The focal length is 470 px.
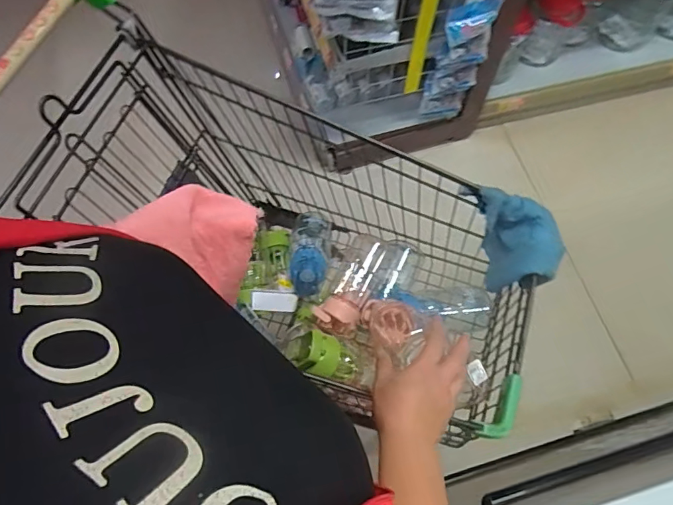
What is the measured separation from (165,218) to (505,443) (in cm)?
120.8

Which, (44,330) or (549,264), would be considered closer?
(44,330)

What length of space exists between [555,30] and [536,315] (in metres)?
1.050

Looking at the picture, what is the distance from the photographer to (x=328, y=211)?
3.212 ft

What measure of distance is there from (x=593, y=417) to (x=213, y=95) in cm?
130.1

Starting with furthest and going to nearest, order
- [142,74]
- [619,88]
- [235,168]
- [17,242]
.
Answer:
[619,88] → [235,168] → [142,74] → [17,242]

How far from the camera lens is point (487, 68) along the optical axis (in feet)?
4.807

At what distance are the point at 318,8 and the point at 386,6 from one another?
15.1 cm

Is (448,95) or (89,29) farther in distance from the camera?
(448,95)

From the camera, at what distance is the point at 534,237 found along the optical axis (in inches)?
27.58

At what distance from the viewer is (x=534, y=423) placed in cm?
133.4

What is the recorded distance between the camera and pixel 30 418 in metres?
0.185

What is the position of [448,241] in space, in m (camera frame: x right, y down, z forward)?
(0.211, -0.021, 0.905)

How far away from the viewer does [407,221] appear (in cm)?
88.6

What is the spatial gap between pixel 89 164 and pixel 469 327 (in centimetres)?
71.0

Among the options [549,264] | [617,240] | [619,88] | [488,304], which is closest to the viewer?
[549,264]

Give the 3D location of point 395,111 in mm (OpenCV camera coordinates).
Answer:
(196, -471, 1576)

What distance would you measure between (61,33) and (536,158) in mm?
1544

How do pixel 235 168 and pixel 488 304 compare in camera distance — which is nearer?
pixel 488 304

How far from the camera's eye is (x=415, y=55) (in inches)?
52.41

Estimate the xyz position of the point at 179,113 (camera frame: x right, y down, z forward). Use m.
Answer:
(-0.285, -0.252, 0.832)

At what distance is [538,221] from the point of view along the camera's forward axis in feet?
2.316

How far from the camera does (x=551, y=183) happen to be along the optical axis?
171.4cm
